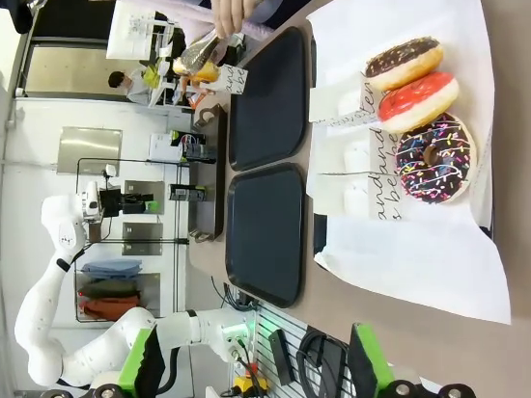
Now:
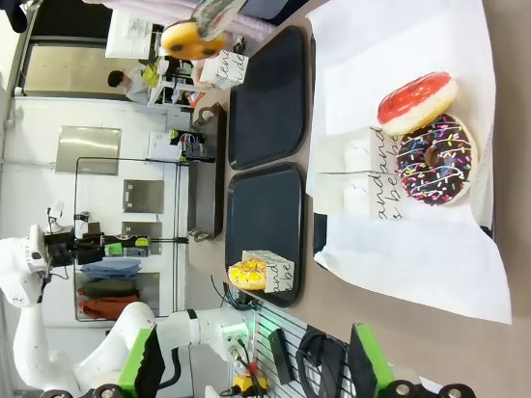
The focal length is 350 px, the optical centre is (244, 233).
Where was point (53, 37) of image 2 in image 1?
[54, 38]
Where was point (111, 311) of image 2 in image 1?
[111, 312]
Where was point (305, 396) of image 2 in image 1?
[305, 397]
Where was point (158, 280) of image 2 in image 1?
[159, 281]
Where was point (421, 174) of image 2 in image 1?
[420, 173]
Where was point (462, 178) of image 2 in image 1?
[461, 177]
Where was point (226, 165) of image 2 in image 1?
[227, 166]
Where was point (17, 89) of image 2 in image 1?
[18, 90]
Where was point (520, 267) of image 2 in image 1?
[520, 267]
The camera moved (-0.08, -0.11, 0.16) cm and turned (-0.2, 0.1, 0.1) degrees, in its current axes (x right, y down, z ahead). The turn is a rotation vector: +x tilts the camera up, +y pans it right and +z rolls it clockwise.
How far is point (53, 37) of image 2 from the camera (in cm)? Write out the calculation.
Same point in image 1: (54, 38)
Lens distortion: too large to triangulate
Depth by eye ≈ 377.5 cm
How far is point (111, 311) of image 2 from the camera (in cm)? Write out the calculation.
Same point in image 1: (111, 312)
Lens distortion: too large to triangulate
Depth by eye ≈ 409.3 cm
